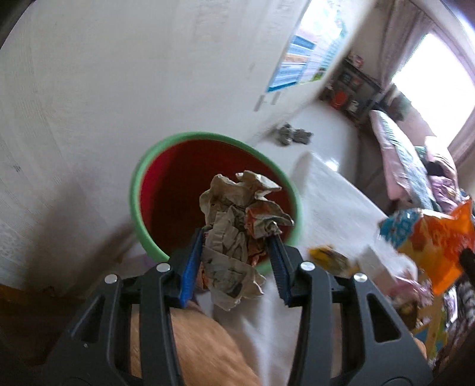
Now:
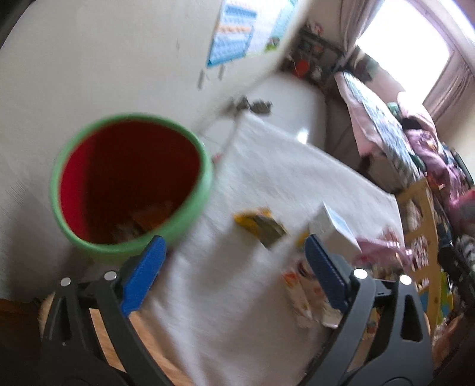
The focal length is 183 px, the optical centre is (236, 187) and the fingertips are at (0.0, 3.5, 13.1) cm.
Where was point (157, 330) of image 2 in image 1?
[244, 344]
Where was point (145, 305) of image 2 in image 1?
[234, 324]
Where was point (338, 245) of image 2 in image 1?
[384, 280]
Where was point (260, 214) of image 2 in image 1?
[329, 249]
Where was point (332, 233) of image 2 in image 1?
[382, 271]
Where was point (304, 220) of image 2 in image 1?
[353, 257]
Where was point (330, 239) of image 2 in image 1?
[379, 276]
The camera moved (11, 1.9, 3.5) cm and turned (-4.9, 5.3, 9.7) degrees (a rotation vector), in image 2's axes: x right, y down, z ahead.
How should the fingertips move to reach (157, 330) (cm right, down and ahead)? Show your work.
In image 1: (244, 344)
Lens distortion: too large to triangulate
Depth ≈ 13.7 cm
Right of the camera ≈ -8.5 cm
Down from the camera ≈ 15.4 cm
From the fingertips = (right, down, depth) − fingertips = (-8.5, 15.4, 13.7) − (0.0, 3.5, 13.1) = (-8.5, 11.9, 0.6) cm
Would closing now pinch that exact spot? no
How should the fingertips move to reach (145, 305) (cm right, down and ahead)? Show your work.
In image 1: (234, 324)
Lens distortion: too large to triangulate
Depth ≈ 15.4 cm
Right of the camera ≈ -10.2 cm
Down from the camera ≈ 13.4 cm
From the fingertips = (right, down, depth) − fingertips = (-10.2, 13.4, 15.4) − (0.0, 3.5, 13.1) = (-10.2, 9.9, 2.3) cm
Would closing now pinch that exact spot? no
